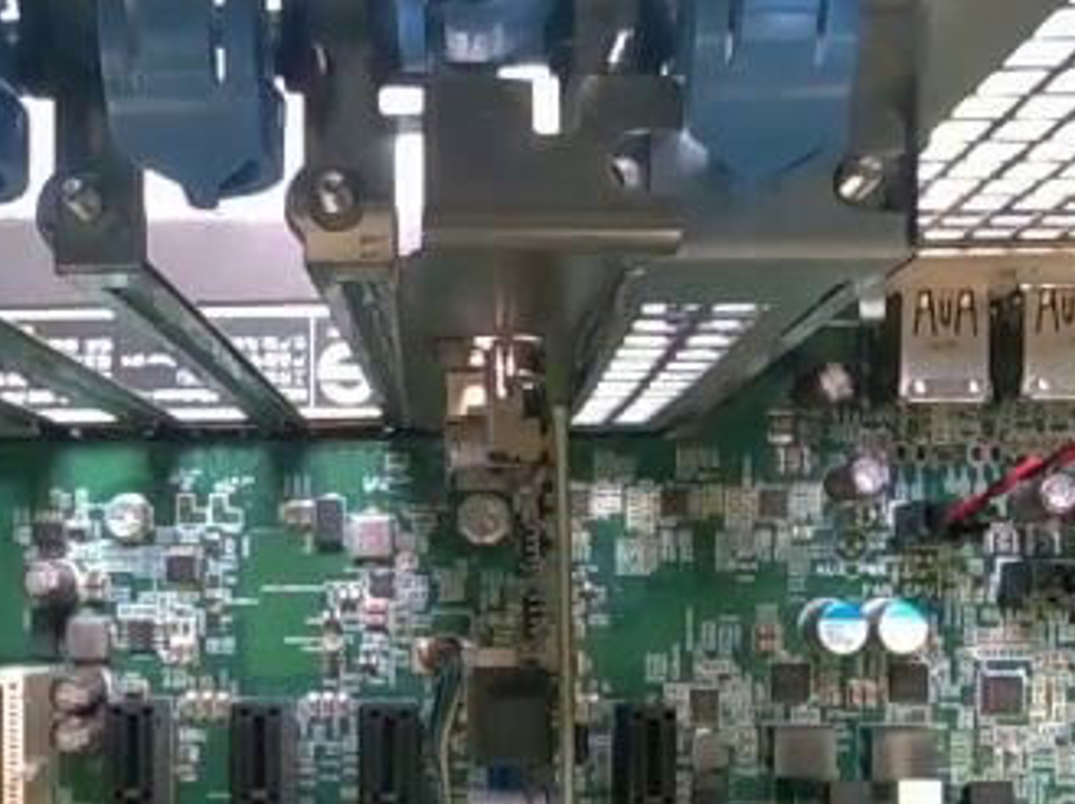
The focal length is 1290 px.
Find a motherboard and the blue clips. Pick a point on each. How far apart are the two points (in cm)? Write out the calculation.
Motherboard: at (880, 769), depth ≈ 20.4 cm
Blue clips: at (178, 67), depth ≈ 8.9 cm
Difference across the image ≈ 11.4 cm
Depth difference = 20.4 - 8.9 = 11.5 cm
Distance = √(difference across the image² + depth difference²) = √(11.4² + 11.5²) = 16.2 cm
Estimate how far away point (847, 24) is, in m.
0.085
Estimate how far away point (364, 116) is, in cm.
10.1
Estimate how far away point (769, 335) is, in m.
0.130
